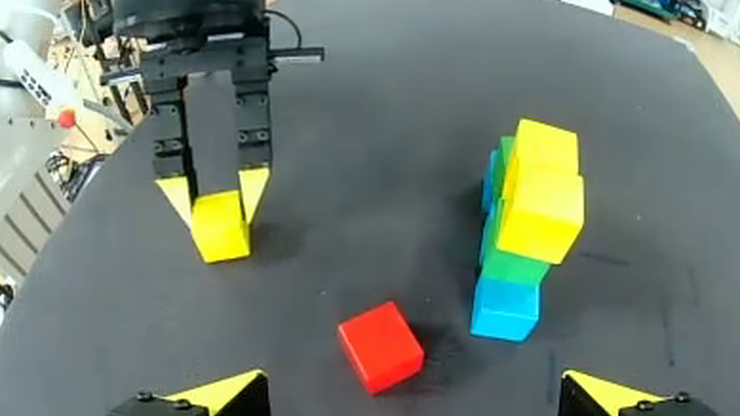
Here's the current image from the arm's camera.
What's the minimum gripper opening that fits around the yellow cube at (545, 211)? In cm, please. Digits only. 3.2
